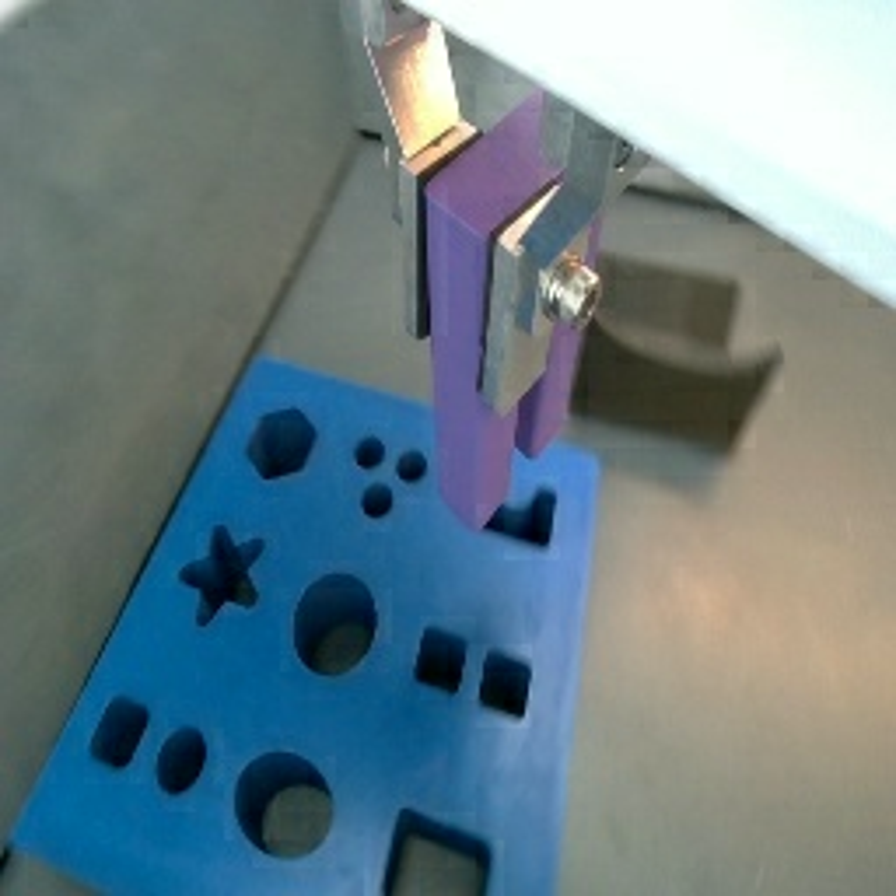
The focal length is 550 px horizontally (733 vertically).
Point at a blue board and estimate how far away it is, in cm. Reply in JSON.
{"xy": [316, 680], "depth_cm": 26.7}
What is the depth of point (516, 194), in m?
0.128
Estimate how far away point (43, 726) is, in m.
0.291
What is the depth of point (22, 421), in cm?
30.3
